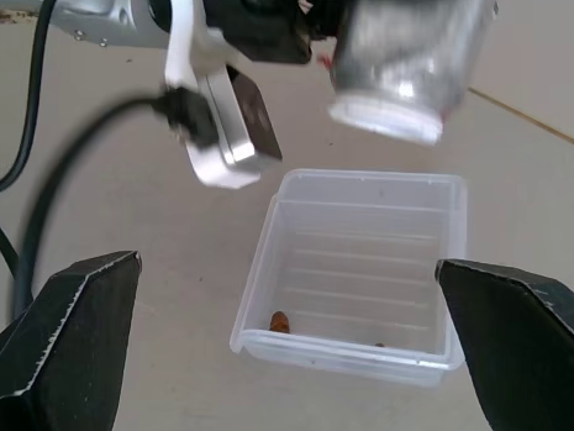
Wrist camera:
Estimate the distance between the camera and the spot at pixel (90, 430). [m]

0.070 metres

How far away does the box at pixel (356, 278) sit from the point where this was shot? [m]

0.273 metres

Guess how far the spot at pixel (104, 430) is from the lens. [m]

0.075 metres

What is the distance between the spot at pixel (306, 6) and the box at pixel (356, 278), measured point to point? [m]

0.156 metres

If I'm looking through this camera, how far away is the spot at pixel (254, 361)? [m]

0.253 metres

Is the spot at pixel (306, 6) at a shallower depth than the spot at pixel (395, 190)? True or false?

true

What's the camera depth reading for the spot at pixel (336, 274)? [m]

0.275 metres

